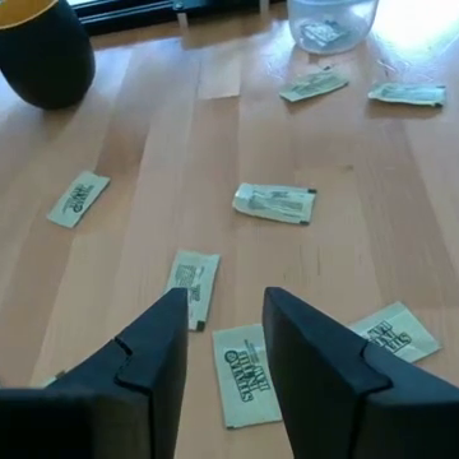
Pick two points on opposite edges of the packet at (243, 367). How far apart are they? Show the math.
Physical size ≈ 6.0 cm
Endpoints: (237, 326), (253, 425)
Apparent size = √((253 − 237)² + (425 − 326)²) = 100 px
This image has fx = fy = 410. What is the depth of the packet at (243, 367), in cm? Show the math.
Depth = focal length × physical size ÷ apparent size = 410 × 6.0 ÷ 100 = 24.6 cm
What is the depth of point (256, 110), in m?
0.407
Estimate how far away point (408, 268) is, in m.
0.272
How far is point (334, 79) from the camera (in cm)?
40.7
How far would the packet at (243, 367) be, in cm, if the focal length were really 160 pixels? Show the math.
Depth = focal length × physical size ÷ apparent size = 160 × 6.0 ÷ 100 = 9.6 cm
